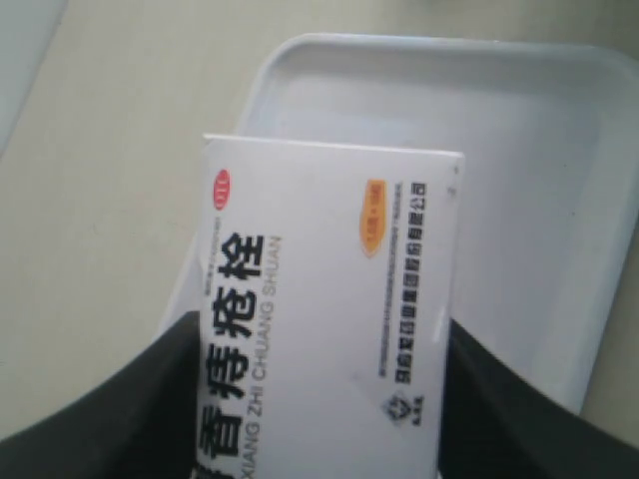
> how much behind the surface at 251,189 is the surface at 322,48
approx. 7.1 inches
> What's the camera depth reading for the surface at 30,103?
approx. 16.9 inches
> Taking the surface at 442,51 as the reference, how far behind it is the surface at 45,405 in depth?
approx. 3.2 inches
